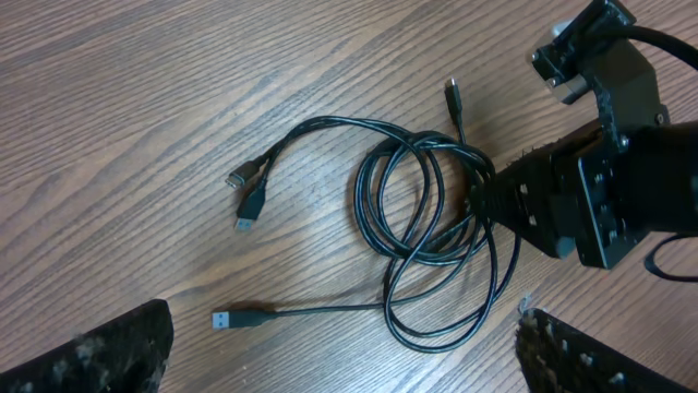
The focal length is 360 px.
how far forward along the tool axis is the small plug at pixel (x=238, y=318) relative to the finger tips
13.9 centimeters

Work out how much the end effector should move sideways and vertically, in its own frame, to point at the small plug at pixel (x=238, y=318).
left 8.9 centimeters / down 13.8 centimeters

